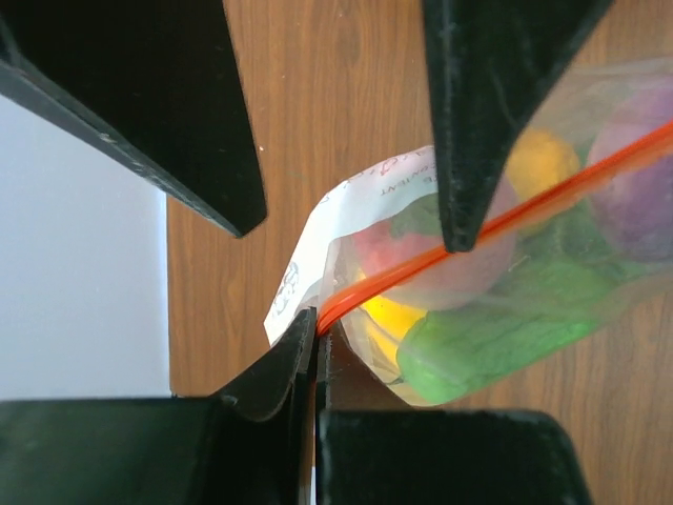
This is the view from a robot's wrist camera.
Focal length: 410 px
Between the spot at pixel (109, 365) and the spot at pixel (375, 240), the one that lies farther from the camera is the spot at pixel (109, 365).
Measured from the camera, the farther of the spot at pixel (109, 257) and the spot at pixel (334, 282) is the spot at pixel (109, 257).
The spot at pixel (161, 174) is at a depth of 8 cm.
From the camera's viewpoint, the farther of the spot at pixel (159, 169) and the spot at pixel (70, 372) is the spot at pixel (70, 372).
The straight-line distance between the spot at pixel (159, 169) and the spot at pixel (70, 372) is 62 cm.
